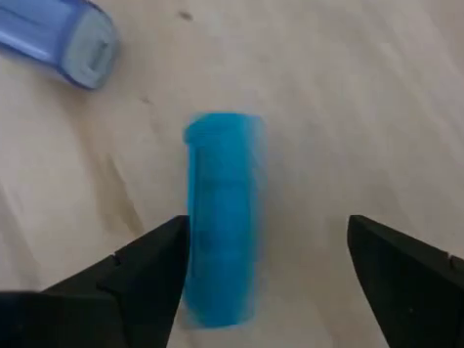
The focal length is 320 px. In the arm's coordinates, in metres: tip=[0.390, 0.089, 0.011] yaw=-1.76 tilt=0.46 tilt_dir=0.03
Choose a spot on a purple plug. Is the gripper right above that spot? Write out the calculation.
Purple plug: at (46, 40)
Going straight down, the gripper lands at: (268, 226)
Gap right in the picture ≈ -0.071 m
Gap up in the picture ≈ 0.062 m
Picture right, in the arm's axes = (cos(yaw), sin(yaw)) = (cos(-1.76), sin(-1.76)) = (-0.188, -0.982)
Picture up, in the arm's axes = (-sin(yaw), cos(yaw)) = (0.982, -0.188)
Move = gap right · picture right + gap up · picture up = -0.071 · (-0.188, -0.982) + 0.062 · (0.982, -0.188) = (0.074, 0.058) m
Target = tip + move = (0.390, 0.089) + (0.074, 0.058) = (0.464, 0.147) m
Length of the move = √(0.074² + 0.058²) = 0.094 m
Lined up (within 0.02 m)? 0.094 ≥ 0.02, so no
